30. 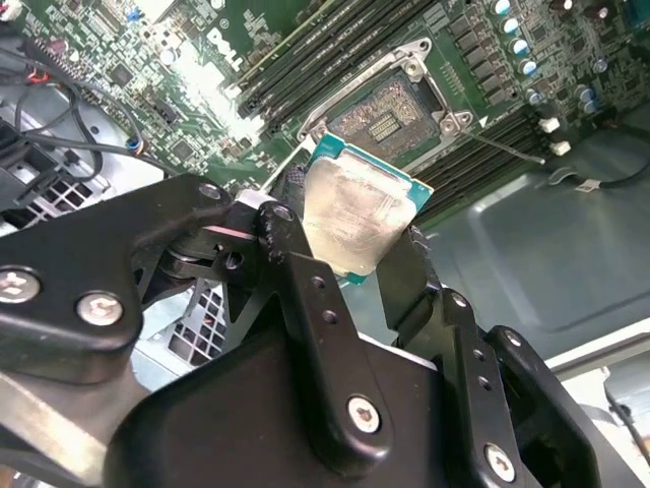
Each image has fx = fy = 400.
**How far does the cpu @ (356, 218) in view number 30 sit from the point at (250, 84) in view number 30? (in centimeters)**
15.0 cm.

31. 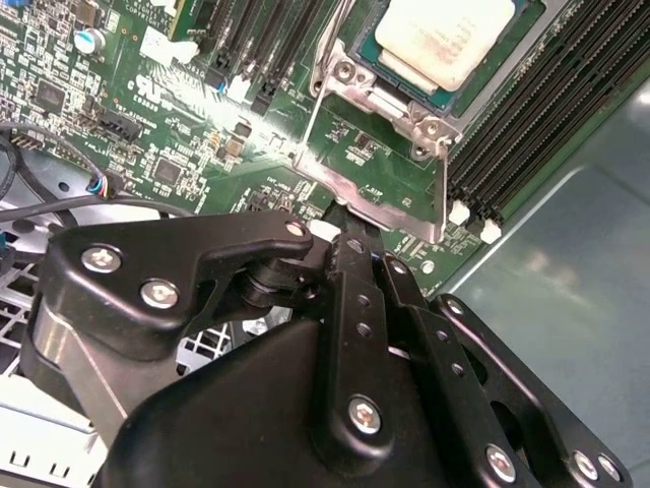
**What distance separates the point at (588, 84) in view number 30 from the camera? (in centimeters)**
25.5 cm.

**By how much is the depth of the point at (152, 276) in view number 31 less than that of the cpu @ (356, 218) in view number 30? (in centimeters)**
7.5 cm.

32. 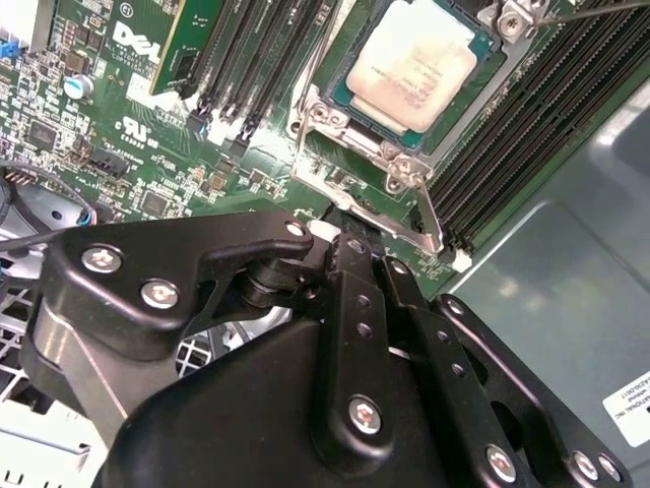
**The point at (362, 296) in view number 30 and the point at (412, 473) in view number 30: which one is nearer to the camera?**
The point at (412, 473) in view number 30.

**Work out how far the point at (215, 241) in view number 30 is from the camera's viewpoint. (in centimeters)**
10.4 cm.

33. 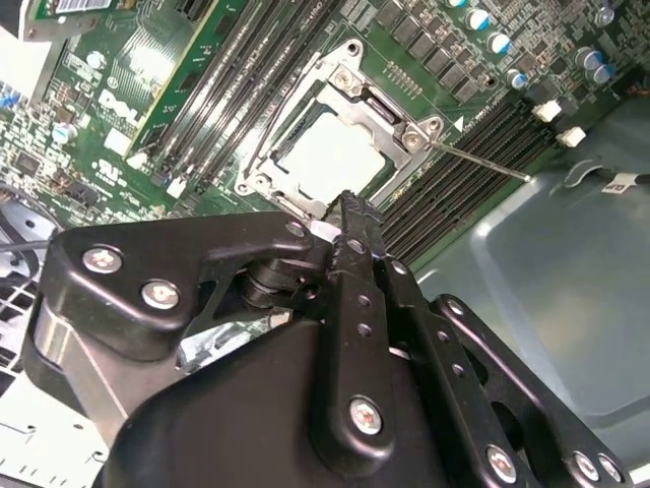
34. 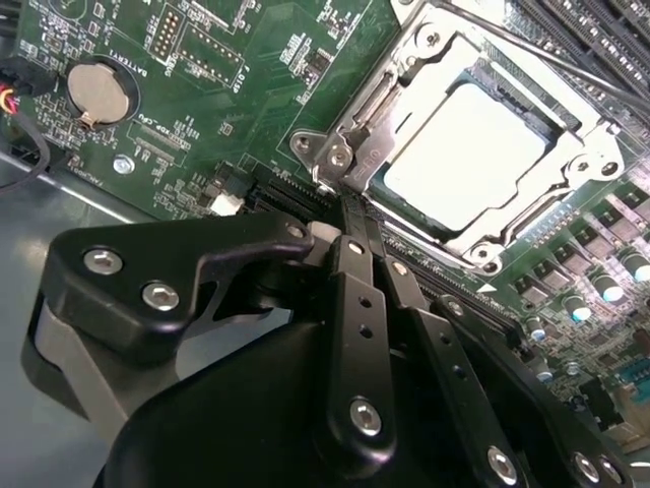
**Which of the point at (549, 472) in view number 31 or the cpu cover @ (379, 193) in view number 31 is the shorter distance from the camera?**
The point at (549, 472) in view number 31.

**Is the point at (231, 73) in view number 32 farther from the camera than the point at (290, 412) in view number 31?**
Yes.

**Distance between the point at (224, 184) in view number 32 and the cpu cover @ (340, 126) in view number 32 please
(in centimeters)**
6.5 cm.

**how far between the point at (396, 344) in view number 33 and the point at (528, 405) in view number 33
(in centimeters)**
3.3 cm.

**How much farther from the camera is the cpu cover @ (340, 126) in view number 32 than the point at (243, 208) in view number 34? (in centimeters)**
3.1 cm.

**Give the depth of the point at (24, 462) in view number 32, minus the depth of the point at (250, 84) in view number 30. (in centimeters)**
-5.5 cm.

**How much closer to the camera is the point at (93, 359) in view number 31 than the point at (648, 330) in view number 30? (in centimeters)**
10.7 cm.

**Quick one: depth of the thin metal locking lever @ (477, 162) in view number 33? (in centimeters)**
21.5 cm.

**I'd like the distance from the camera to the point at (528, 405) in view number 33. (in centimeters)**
9.3 cm.

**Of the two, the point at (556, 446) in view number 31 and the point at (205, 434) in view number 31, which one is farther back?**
The point at (556, 446) in view number 31.

